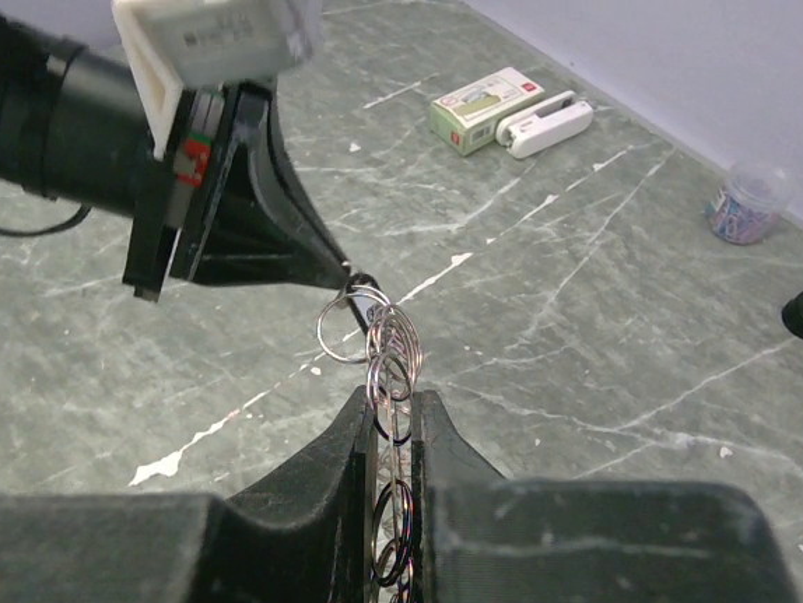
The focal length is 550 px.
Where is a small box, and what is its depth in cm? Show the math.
Location: (463, 118)
Edge pixels: (438, 134), (535, 82)
Size in the image = √((535 - 438)² + (134 - 82)²) = 110 px
Physical size ≈ 11.7 cm
Distance from the camera = focal length × physical size / size in the image = 550 × 11.7 / 110 = 58.5 cm
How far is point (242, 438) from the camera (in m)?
0.401
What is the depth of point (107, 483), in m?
0.381
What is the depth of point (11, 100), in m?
0.183
